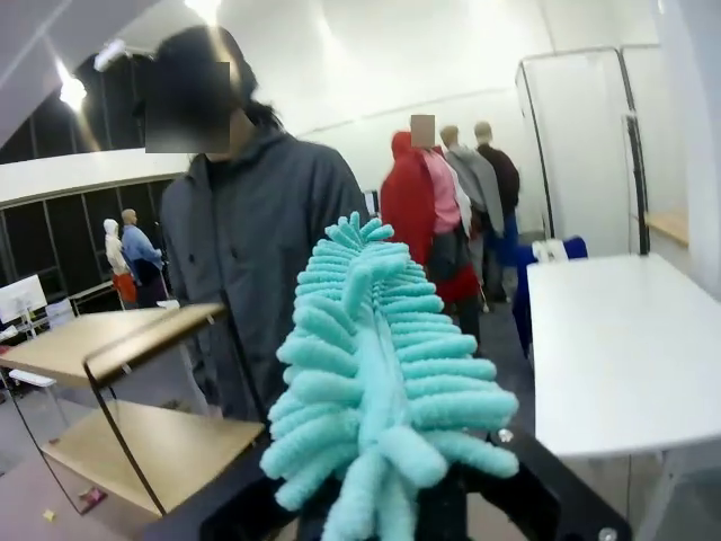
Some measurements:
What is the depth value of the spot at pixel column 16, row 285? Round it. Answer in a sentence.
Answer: From the look of it, the spot at pixel column 16, row 285 is 4.1 metres from the camera.
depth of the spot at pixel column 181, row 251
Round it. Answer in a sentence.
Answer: The spot at pixel column 181, row 251 has a depth from the camera of 0.8 metres.
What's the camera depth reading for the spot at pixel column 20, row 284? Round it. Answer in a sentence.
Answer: Looking through the camera, the spot at pixel column 20, row 284 is about 4.1 metres away.
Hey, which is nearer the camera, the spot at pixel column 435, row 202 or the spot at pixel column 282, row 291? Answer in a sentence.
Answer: Comparing the spot at pixel column 435, row 202 and the spot at pixel column 282, row 291, the smaller distance from the camera belongs to the spot at pixel column 282, row 291.
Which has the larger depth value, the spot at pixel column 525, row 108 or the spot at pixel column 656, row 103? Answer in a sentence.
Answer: Between the spot at pixel column 525, row 108 and the spot at pixel column 656, row 103, the one lying at greater depth is the spot at pixel column 525, row 108.
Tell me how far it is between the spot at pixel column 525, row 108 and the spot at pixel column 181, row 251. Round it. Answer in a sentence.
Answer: The spot at pixel column 525, row 108 and the spot at pixel column 181, row 251 are 3.5 metres apart.
